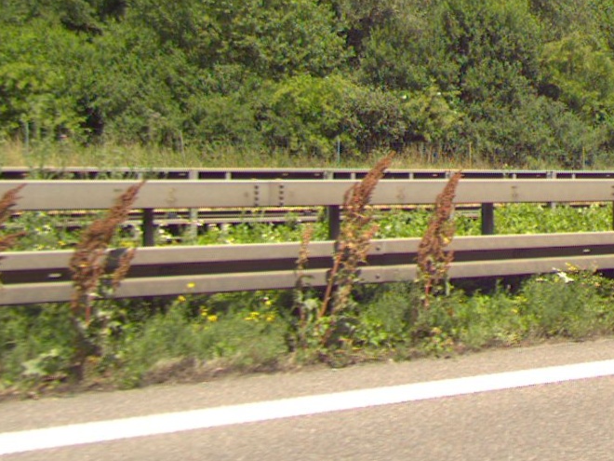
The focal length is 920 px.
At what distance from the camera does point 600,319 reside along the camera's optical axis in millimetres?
6875

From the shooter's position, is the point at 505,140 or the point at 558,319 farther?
the point at 505,140

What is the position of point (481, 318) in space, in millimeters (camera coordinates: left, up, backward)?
(-1272, -616, -6637)

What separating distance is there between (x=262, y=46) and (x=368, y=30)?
4780mm

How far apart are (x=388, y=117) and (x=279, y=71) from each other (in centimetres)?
617

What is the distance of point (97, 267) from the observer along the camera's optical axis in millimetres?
5763

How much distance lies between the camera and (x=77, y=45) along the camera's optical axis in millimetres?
37122

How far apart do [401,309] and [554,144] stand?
32.8m

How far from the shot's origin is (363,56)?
38348 millimetres

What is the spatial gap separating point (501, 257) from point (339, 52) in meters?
32.5

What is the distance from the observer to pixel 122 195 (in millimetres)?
6324

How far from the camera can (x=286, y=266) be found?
6294mm

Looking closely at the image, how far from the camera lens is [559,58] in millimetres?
40039

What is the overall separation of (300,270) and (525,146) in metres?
33.2

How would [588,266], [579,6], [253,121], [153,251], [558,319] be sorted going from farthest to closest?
1. [579,6]
2. [253,121]
3. [588,266]
4. [558,319]
5. [153,251]

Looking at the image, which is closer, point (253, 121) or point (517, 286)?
point (517, 286)

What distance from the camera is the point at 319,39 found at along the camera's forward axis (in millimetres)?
37125

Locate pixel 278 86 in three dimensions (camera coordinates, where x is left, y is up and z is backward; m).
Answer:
(1.01, 5.19, -34.74)

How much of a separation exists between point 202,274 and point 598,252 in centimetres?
321

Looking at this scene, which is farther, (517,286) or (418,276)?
(517,286)

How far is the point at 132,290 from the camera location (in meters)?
6.30

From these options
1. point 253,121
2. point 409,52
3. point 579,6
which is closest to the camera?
point 253,121

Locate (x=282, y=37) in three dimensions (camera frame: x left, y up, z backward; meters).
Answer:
(0.93, 7.21, -36.01)
